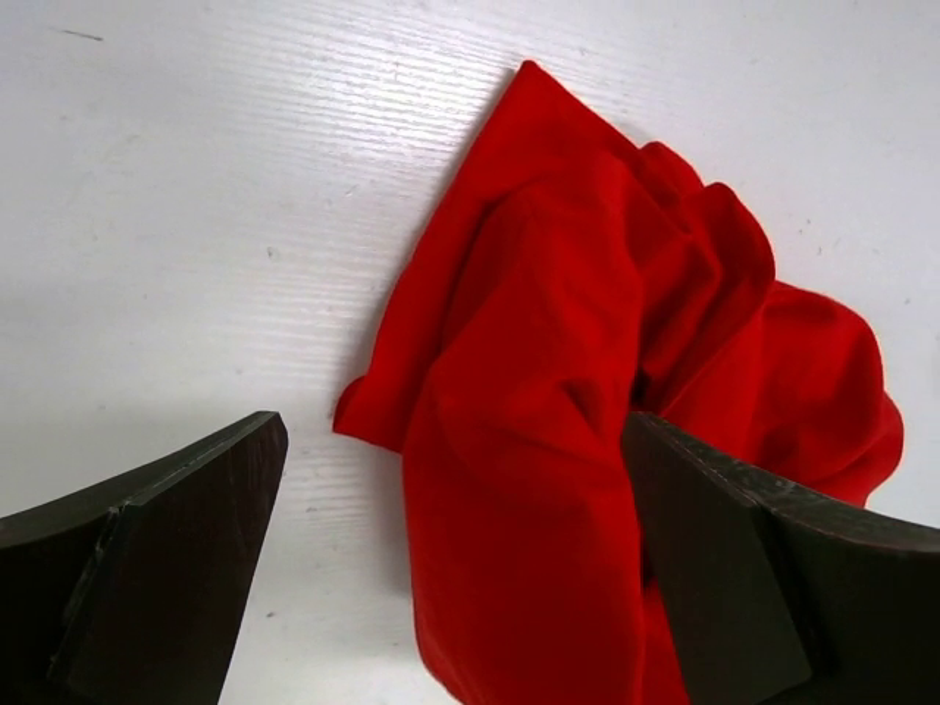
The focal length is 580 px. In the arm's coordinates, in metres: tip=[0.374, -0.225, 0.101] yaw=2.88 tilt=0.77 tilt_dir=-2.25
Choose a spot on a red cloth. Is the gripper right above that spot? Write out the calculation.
Red cloth: at (582, 285)
Where the gripper would land: (385, 365)
Gap right in the image ~ 0.056 m
Gap up in the image ~ 0.033 m
Image right, in the arm's axes = (cos(yaw), sin(yaw)) = (cos(2.88), sin(2.88)) = (-0.966, 0.259)
Image up, in the arm's axes = (-sin(yaw), cos(yaw)) = (-0.259, -0.966)
Move = gap right * image right + gap up * image up = 0.056 * (-0.966, 0.259) + 0.033 * (-0.259, -0.966) = (-0.063, -0.017) m
Target = tip + move = (0.374, -0.225) + (-0.063, -0.017) = (0.311, -0.242) m
Length of the move = sqrt((-0.063)**2 + (-0.017)**2) = 0.065 m
Lined up (within 0.02 m)? 0.065 >= 0.02, so no
